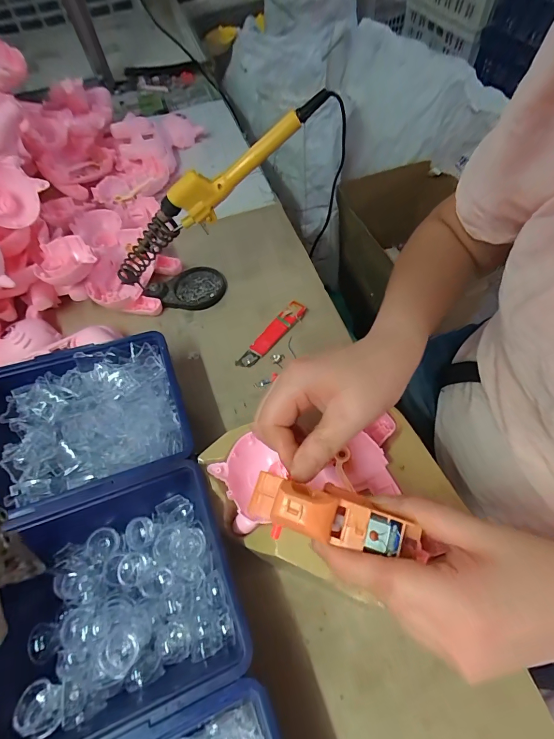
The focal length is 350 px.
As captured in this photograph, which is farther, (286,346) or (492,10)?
(492,10)

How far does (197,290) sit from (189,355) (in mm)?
95

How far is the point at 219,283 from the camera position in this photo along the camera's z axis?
1.486 feet

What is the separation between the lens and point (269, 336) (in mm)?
405

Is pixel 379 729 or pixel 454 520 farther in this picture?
pixel 379 729

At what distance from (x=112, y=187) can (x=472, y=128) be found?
0.829 meters

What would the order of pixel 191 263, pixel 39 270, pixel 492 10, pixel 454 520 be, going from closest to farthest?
pixel 454 520, pixel 39 270, pixel 191 263, pixel 492 10

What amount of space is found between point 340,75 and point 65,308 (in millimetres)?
938

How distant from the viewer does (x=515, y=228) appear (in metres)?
0.273

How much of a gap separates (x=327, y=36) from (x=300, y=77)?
119mm

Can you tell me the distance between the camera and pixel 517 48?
1.374 meters

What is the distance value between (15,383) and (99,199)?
32.1cm

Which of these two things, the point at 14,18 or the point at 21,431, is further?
the point at 14,18

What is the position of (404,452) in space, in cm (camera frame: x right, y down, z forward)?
(10.7, 6.9, 29.3)

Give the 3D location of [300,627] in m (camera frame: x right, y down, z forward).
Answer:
(0.018, 0.197, 0.269)

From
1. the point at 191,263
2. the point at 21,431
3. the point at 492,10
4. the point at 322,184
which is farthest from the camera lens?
the point at 492,10

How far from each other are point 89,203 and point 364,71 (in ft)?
2.563

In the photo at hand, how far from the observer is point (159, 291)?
43.7 cm

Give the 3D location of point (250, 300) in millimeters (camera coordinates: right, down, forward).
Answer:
(-33, -86, 441)

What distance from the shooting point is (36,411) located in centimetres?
31.6

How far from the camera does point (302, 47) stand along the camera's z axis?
85.5 centimetres

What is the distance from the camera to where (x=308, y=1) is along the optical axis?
98.1 cm

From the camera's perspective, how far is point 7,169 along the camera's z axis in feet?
1.249
